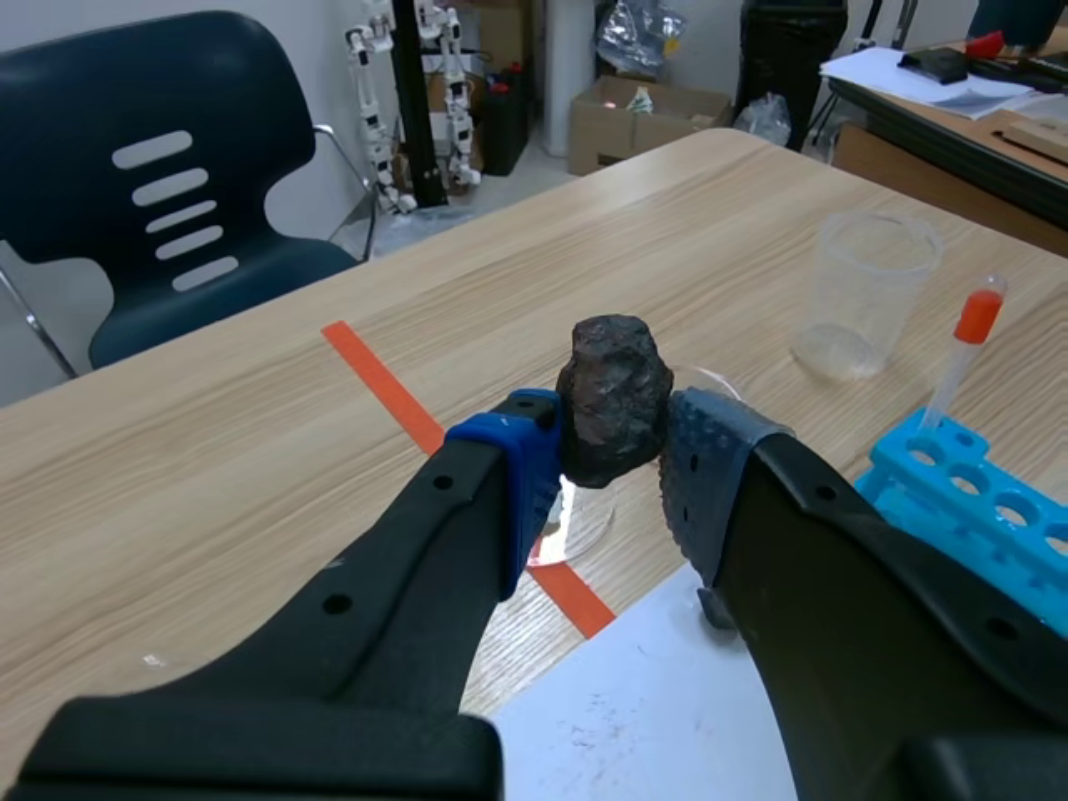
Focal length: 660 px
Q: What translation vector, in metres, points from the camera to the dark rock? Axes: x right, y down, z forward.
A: 0.015, -0.006, 0.139
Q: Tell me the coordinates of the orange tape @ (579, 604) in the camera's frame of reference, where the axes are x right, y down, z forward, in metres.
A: 0.021, 0.101, 0.343
